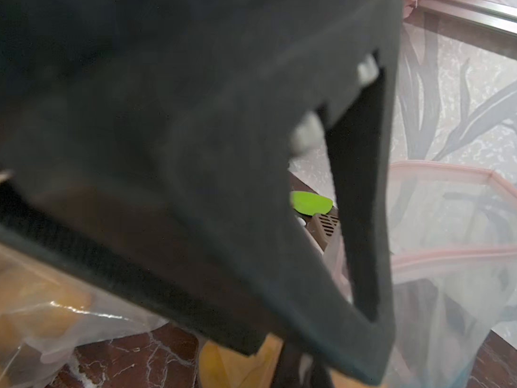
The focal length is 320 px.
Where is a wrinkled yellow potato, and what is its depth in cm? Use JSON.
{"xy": [30, 302], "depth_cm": 14.8}
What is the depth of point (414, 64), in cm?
57.2
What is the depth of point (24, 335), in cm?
14.9
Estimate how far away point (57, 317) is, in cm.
14.9
